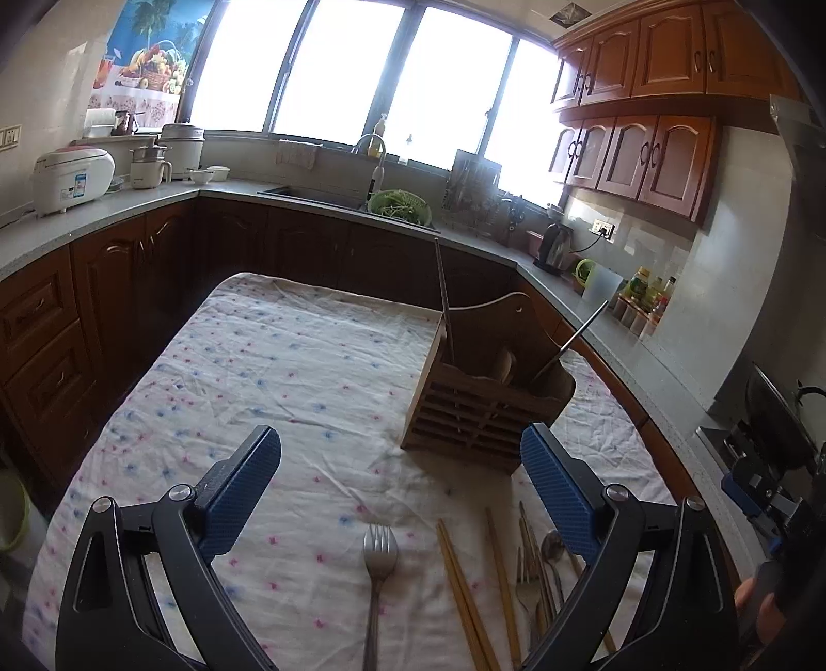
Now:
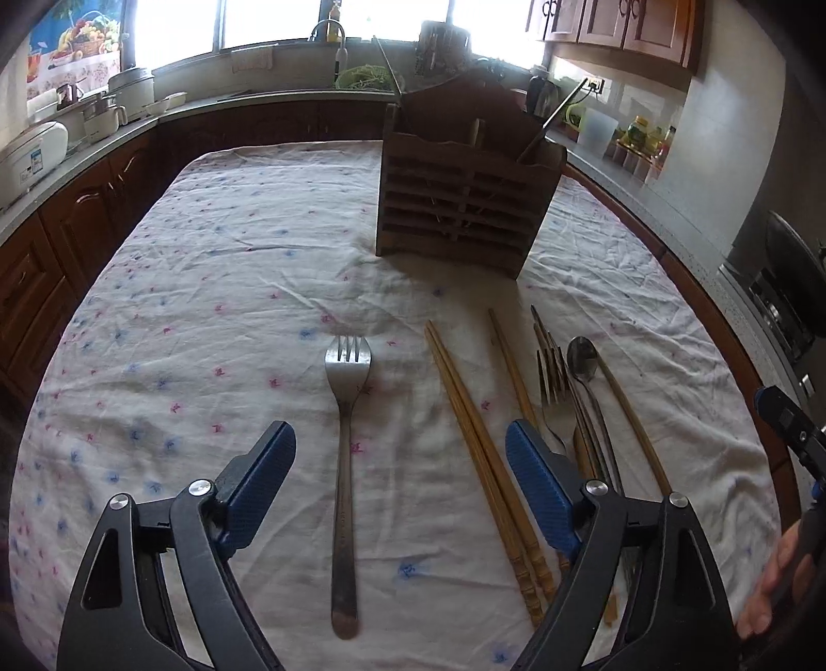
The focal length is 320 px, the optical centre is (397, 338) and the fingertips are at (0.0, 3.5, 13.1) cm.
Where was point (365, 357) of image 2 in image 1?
[393, 548]
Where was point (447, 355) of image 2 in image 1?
[451, 547]
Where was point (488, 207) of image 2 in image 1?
[502, 427]
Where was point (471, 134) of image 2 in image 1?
[501, 364]
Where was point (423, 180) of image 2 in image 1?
[454, 403]
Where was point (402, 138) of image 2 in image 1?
[446, 368]
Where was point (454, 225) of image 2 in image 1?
[470, 437]
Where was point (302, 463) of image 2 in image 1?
[341, 619]
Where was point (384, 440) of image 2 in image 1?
[402, 607]
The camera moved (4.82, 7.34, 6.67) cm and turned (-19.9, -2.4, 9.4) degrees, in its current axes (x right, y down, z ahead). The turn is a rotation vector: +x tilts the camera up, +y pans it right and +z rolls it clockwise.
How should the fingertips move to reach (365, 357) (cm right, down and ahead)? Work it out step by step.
Same point in image 1: (393, 548)
Lens distortion: too large to triangulate
Estimated depth ≈ 19.9 cm
Right of the camera = (x − centre x) × depth / focal length = (365 − 397) × 19.9 / 320 = -2.0 cm
Down from the camera = (y − centre y) × depth / focal length = (357 − 338) × 19.9 / 320 = 1.2 cm
Offset = (right, down, depth) − fingertips = (-2.0, 1.2, 19.9) − (0.0, 3.5, 13.1) = (-2.0, -2.3, 6.8) cm
If I closed now, would that point be between the fingertips? no
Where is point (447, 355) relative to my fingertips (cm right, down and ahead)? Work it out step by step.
Same point in image 1: (451, 547)
Lens distortion: too large to triangulate
Estimated depth ≈ 21.9 cm
Right of the camera = (x − centre x) × depth / focal length = (447 − 397) × 21.9 / 320 = 3.4 cm
Down from the camera = (y − centre y) × depth / focal length = (355 − 338) × 21.9 / 320 = 1.2 cm
Offset = (right, down, depth) − fingertips = (3.4, 1.2, 21.9) − (0.0, 3.5, 13.1) = (3.4, -2.3, 8.8) cm
If I closed now, would that point be between the fingertips? no
